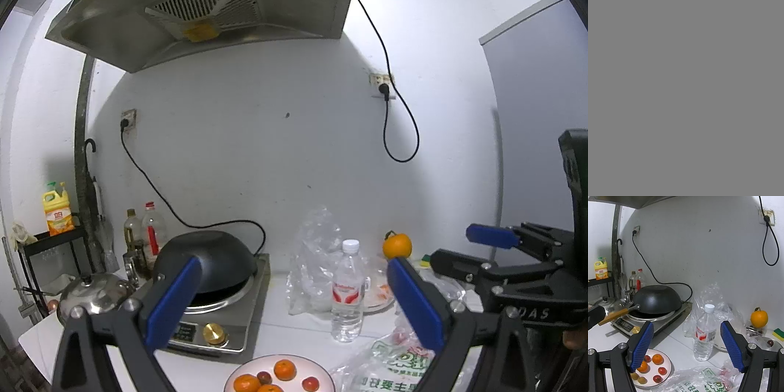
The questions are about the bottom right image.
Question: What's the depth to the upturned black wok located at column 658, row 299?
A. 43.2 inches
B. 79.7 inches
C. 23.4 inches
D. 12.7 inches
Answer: C

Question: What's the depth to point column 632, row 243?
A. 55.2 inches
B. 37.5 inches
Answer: B

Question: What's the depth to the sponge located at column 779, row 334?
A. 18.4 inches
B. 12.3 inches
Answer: A

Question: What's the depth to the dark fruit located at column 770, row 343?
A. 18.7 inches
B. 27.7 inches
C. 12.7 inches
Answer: C

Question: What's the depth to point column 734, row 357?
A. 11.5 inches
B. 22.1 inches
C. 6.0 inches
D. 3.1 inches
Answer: D

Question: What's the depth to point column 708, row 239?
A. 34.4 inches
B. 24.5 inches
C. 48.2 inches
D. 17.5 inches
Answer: B

